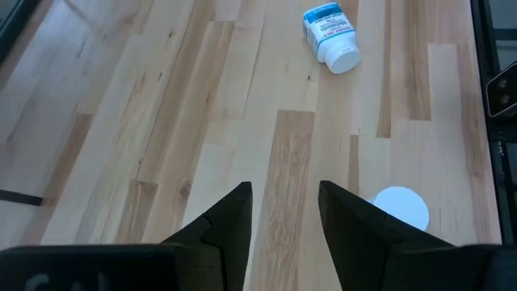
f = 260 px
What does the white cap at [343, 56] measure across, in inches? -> 1.6
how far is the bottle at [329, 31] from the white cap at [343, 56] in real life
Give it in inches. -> 1.4
